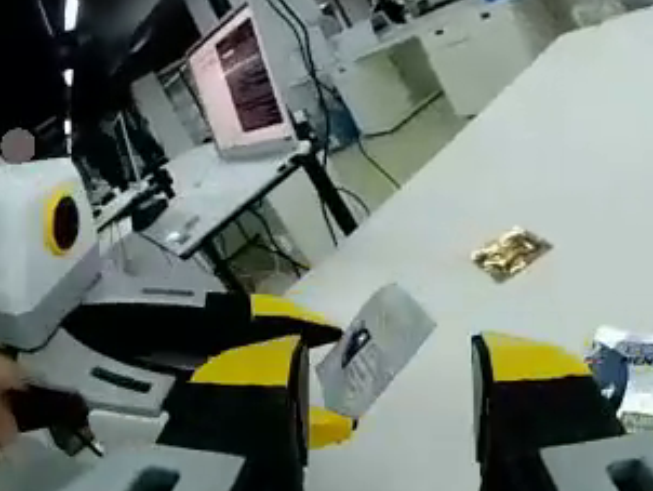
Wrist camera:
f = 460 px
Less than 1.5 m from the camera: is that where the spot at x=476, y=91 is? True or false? False
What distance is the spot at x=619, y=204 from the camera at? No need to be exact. Approx. 0.38 m
